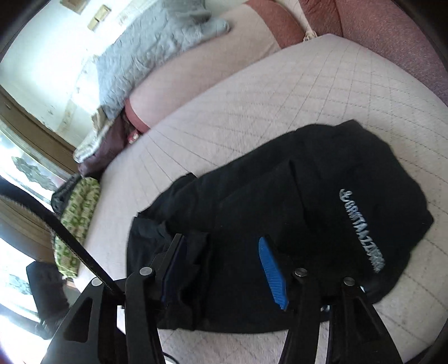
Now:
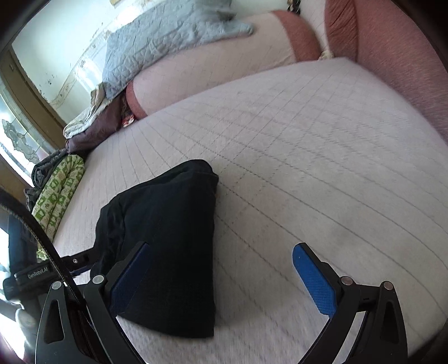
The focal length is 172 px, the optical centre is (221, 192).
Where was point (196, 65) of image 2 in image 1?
[184, 73]
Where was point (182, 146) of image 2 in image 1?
[180, 158]
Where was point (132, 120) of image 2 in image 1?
[137, 136]
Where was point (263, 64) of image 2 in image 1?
[248, 57]
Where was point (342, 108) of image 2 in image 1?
[328, 90]
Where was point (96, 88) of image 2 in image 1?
[95, 113]
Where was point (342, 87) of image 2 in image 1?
[328, 66]
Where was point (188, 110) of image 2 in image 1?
[183, 120]
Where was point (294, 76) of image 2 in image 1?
[279, 64]
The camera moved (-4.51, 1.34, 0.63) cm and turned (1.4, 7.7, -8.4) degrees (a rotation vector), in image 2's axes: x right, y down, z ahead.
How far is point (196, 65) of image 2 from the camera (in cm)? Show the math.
Match in image 1: (184, 73)
Lens distortion: too large to triangulate
Depth ≈ 47.9 cm
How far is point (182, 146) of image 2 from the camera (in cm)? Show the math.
Match in image 1: (180, 158)
Lens distortion: small
Corrected for the turn = (180, 158) rotated by (-1.4, -7.7, 8.4) degrees = (160, 154)
Disparity in x = 160 - 182 = -22 px
Pixels from centre = 160 - 221 = -61 px
Depth = (focal length * move right - pixels from centre * move ahead) / disparity = (172 * (-4.51) - (-61) * 0.63) / (-22) = (-775.72 - (-38.43)) / (-22) = -737.29 / (-22) = 33.5 cm
